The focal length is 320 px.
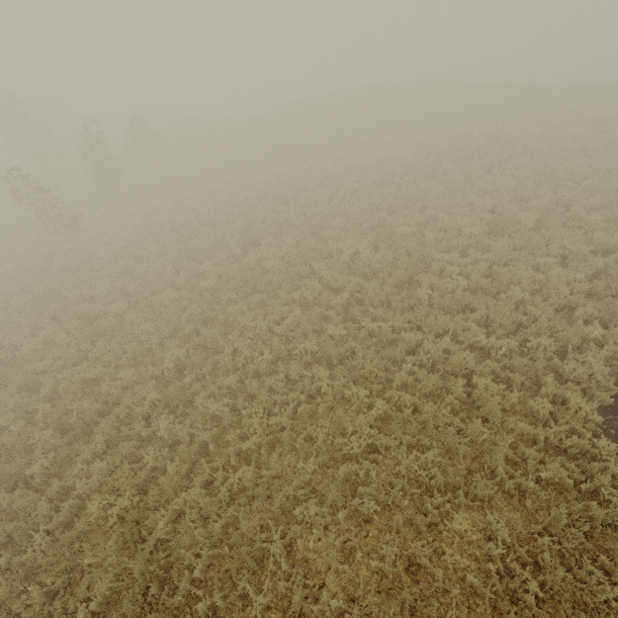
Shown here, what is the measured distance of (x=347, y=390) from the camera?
733 cm

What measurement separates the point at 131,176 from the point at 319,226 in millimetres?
17010

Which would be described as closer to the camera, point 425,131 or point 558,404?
point 558,404

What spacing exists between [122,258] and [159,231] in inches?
79.6

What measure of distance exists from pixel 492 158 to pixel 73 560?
20060 mm

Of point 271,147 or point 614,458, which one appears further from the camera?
point 271,147

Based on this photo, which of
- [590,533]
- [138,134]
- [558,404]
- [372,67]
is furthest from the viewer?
[372,67]

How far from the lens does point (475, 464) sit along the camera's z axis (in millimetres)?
5959

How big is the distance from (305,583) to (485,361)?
5.62 metres

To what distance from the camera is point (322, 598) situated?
16.2ft

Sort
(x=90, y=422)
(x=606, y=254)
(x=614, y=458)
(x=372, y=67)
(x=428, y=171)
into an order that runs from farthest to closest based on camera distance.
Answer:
(x=372, y=67), (x=428, y=171), (x=606, y=254), (x=90, y=422), (x=614, y=458)

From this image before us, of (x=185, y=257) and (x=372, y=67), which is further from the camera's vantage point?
(x=372, y=67)

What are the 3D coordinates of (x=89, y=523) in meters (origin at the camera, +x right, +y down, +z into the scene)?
(-4.00, 3.91, 5.82)

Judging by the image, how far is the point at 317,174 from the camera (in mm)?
16697

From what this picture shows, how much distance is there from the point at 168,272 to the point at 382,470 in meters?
10.2

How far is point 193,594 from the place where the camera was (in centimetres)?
524

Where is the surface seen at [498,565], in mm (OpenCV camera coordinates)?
(2799, 3770, 4651)

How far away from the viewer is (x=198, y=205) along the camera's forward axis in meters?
16.8
